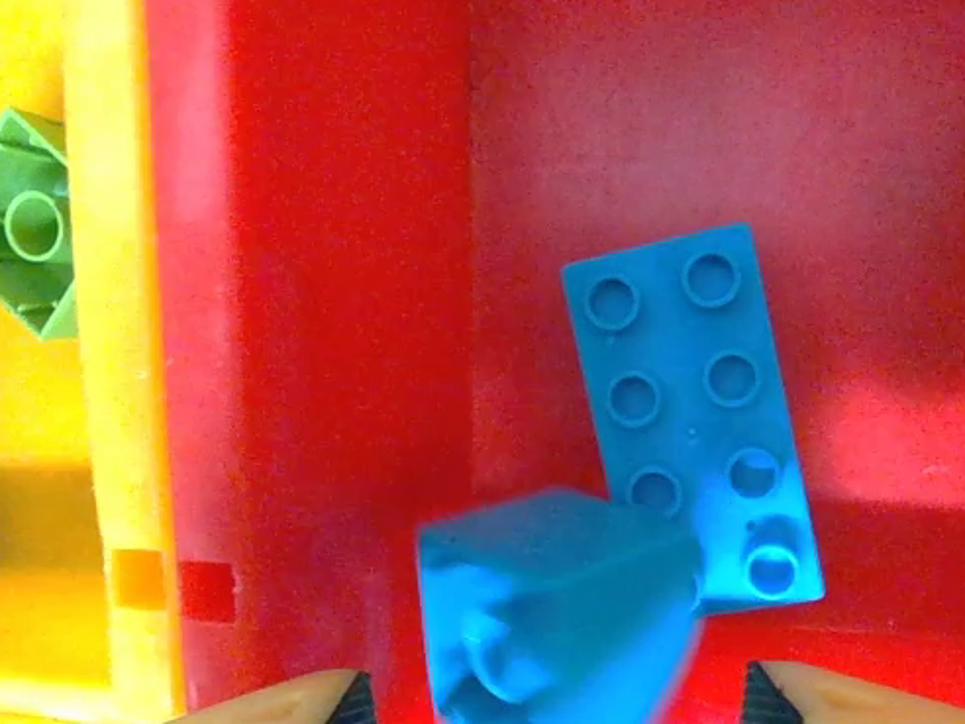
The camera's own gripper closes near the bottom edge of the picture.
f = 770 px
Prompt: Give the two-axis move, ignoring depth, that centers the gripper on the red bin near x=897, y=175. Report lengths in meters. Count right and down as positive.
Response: (+0.060, -0.053)

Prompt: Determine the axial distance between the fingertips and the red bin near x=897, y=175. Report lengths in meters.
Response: 0.068

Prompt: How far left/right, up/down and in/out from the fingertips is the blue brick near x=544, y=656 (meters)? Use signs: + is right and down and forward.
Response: (-0.002, -0.004, +0.003)

